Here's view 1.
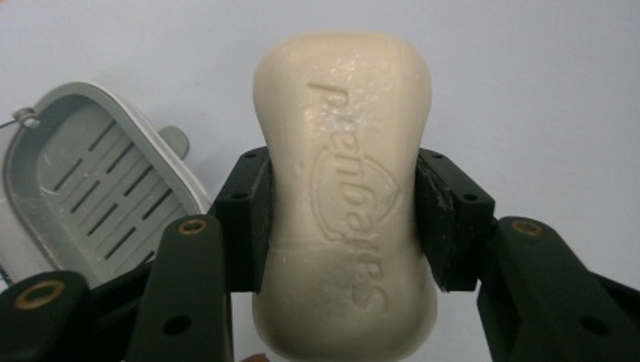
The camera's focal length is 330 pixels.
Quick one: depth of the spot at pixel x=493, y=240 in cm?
Estimated at 7.5 cm.
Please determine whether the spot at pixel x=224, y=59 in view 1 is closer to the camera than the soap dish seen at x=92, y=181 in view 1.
no
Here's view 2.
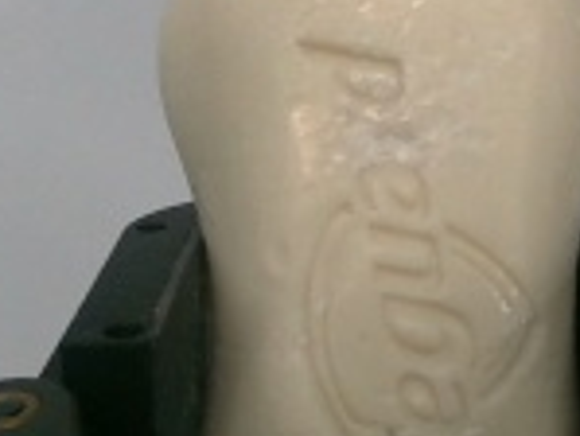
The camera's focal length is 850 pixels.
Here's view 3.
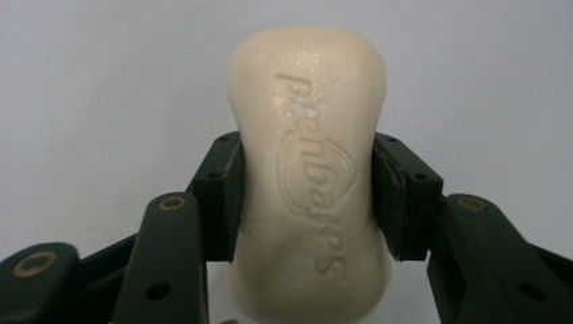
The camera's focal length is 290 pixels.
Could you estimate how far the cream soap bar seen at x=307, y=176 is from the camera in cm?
9.1 cm from the camera.
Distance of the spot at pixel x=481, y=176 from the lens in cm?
The spot at pixel x=481, y=176 sits about 14.0 cm away.
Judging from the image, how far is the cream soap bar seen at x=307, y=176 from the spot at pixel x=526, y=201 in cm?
Close to 12.0 cm.
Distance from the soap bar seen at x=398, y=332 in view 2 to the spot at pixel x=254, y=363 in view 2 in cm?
The distance is about 1.6 cm.
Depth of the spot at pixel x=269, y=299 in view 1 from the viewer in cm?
Approximately 9.3 cm.
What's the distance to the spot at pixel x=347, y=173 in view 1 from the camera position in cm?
About 9.0 cm.
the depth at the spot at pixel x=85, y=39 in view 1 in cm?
Approximately 22.0 cm.
